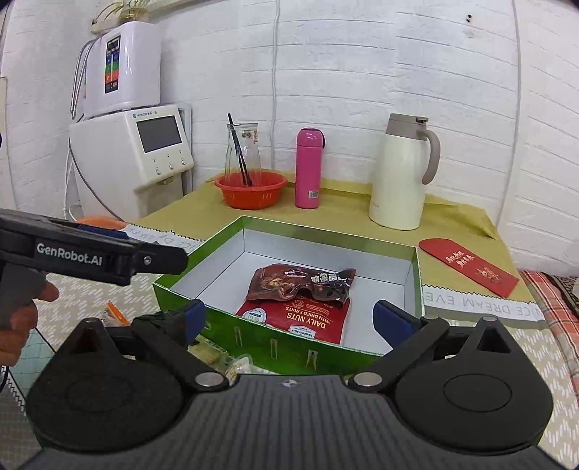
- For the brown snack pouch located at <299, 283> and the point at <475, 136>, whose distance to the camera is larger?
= point at <475, 136>
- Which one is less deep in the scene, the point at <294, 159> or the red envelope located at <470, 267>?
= red envelope located at <470, 267>
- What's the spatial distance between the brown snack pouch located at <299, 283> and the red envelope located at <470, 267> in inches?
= 13.4
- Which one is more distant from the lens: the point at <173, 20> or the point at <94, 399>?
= point at <173, 20>
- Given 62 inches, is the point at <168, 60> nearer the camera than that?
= Yes
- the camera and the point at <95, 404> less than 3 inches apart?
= Yes
